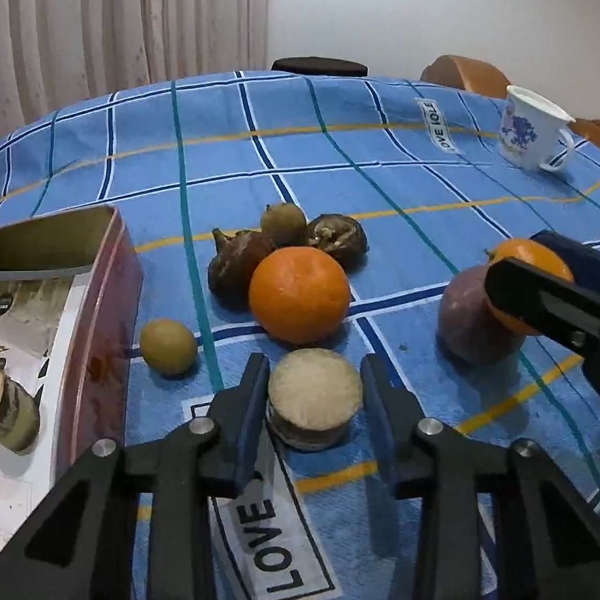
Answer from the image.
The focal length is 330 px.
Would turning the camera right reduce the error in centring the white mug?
yes
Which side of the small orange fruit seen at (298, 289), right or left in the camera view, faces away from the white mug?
left
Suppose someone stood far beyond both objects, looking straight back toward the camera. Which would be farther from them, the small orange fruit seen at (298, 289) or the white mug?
the small orange fruit
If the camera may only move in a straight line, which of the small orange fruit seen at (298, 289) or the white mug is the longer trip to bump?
the white mug
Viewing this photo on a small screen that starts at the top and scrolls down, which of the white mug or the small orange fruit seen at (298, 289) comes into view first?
the white mug
